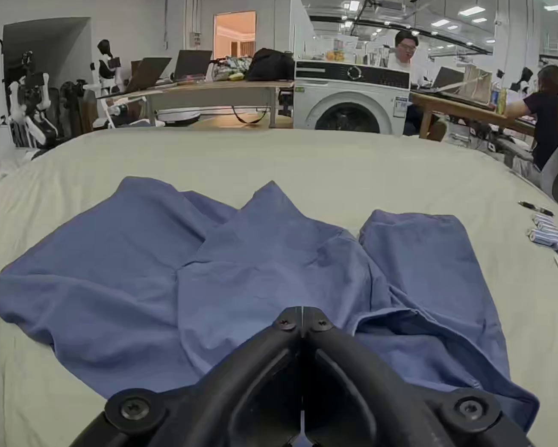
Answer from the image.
How far away from the viewer does pixel column 315, row 128 sit? (in inches) Round it. Tell me briefly. -> Maybe 46 inches.
Depth of pixel column 267, row 0 from the viewer? (in inches) Round it. Tell me briefly. -> Around 160 inches.
I'm trying to tell which is farther from the camera, pixel column 114, row 282 or pixel column 162, row 353. Tell me briefly. -> Probably pixel column 114, row 282.
